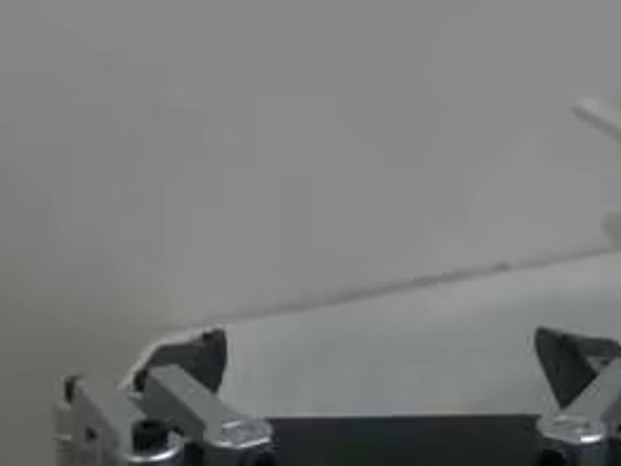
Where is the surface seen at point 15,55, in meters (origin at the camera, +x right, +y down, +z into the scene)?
(-0.261, -0.157, 0.684)

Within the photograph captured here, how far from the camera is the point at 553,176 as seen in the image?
66.9cm

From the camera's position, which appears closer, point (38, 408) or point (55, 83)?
point (55, 83)

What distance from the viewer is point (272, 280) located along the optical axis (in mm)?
727

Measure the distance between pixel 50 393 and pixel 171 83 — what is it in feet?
1.101

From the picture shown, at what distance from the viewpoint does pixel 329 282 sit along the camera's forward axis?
0.721 m

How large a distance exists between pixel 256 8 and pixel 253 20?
0.033ft

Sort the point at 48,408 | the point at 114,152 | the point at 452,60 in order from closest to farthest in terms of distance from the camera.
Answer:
the point at 452,60 < the point at 114,152 < the point at 48,408

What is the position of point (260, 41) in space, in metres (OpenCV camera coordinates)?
(-0.042, -0.165, 0.658)

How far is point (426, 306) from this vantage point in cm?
65.8

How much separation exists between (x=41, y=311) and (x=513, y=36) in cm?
50.6

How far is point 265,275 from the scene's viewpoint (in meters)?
0.726

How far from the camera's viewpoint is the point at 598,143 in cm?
65.6

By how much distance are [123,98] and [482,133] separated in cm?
31.7

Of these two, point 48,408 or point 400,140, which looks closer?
point 400,140

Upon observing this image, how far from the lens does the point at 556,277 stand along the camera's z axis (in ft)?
2.135

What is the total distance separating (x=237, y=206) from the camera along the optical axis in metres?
0.708

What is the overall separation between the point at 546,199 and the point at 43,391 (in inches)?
20.37

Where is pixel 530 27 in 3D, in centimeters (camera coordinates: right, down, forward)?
(18.4, -17.2, 63.1)

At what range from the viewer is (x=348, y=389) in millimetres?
553

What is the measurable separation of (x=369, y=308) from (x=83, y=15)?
0.354 m

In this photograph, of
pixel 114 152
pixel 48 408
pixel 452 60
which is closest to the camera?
pixel 452 60
